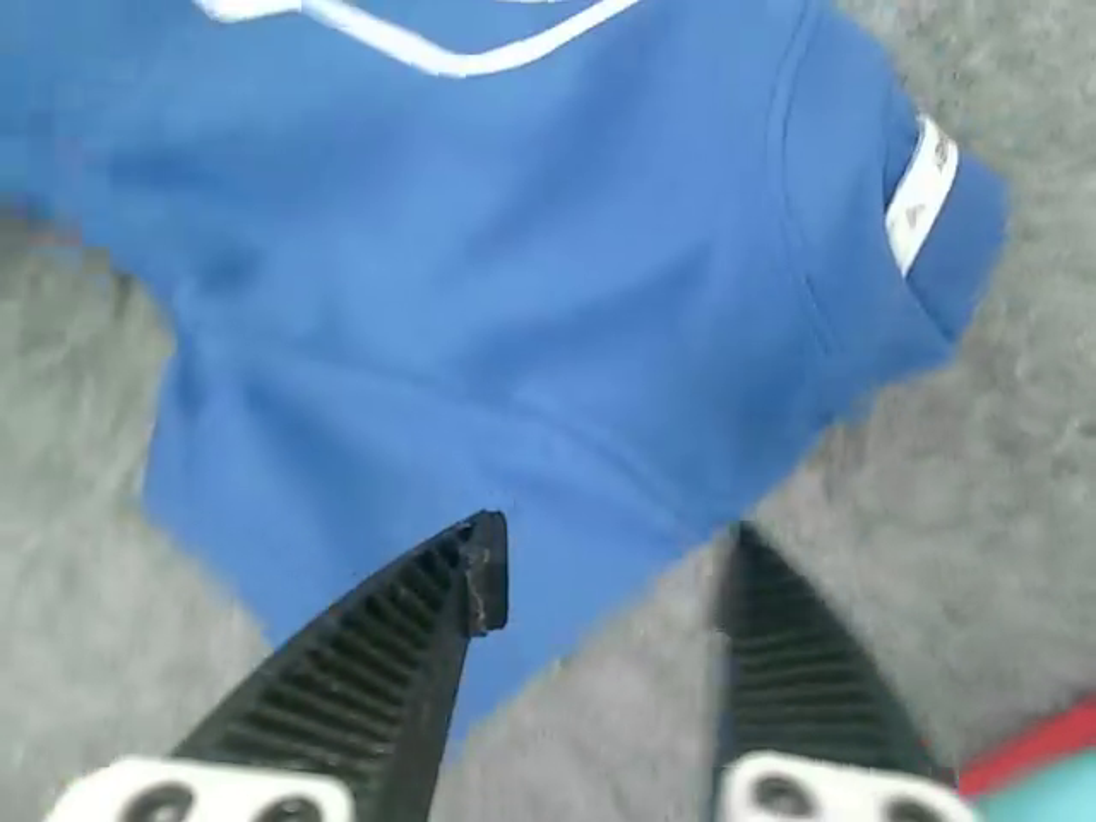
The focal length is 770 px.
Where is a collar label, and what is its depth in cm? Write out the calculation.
Pixel: (922, 190)
Edges: (897, 266), (941, 131)
Size in the image = √((941 − 897)² + (266 − 131)²) = 142 px
True size ≈ 3.6 cm
Distance = focal length × true size / size in the image = 770 × 3.6 / 142 = 19.5 cm
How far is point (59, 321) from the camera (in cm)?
20.1
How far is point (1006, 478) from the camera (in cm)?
23.0
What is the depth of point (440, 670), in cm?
10.4
